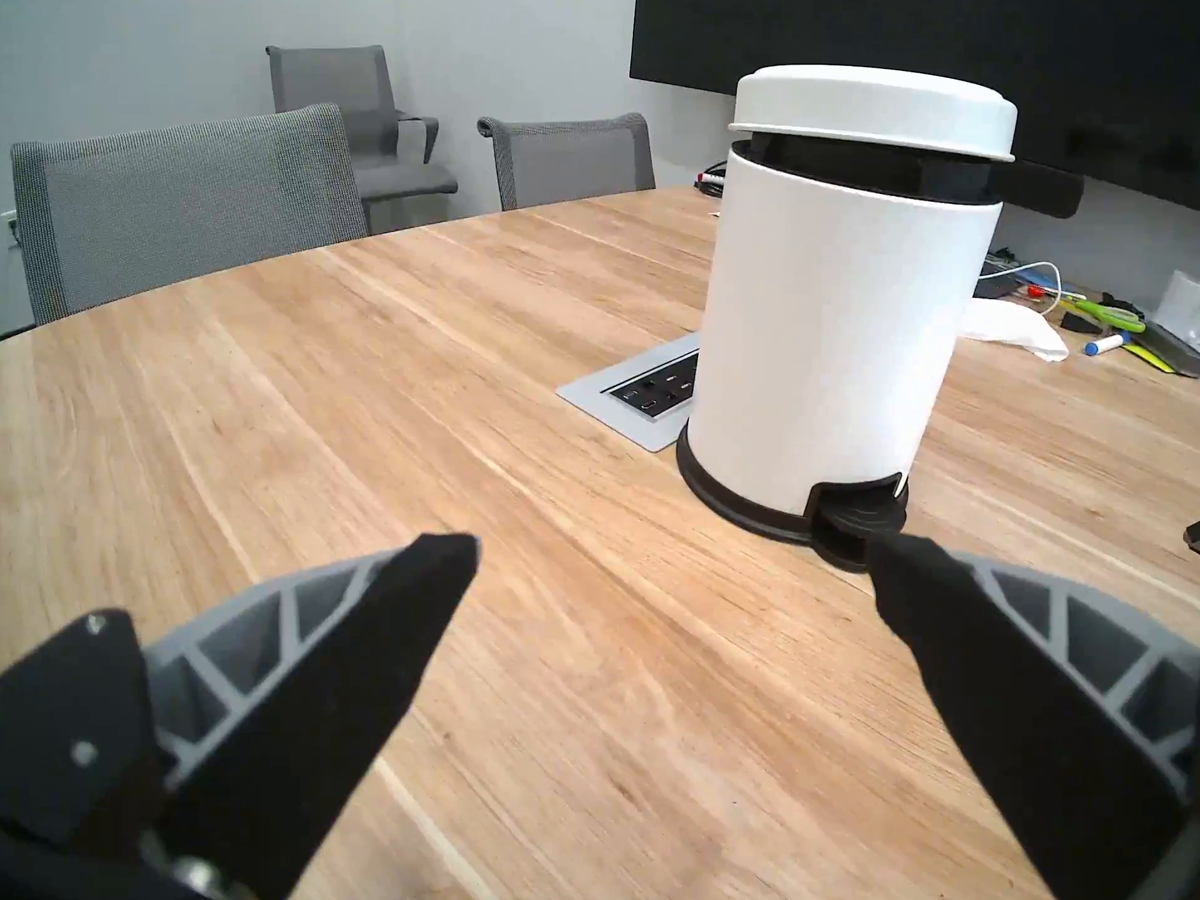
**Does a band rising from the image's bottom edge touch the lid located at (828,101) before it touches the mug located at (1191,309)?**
no

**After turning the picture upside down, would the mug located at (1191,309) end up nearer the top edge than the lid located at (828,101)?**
yes

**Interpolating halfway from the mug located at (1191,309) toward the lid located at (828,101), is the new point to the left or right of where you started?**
left

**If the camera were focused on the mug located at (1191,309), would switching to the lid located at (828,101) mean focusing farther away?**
no

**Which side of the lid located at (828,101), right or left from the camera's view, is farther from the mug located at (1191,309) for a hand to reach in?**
left

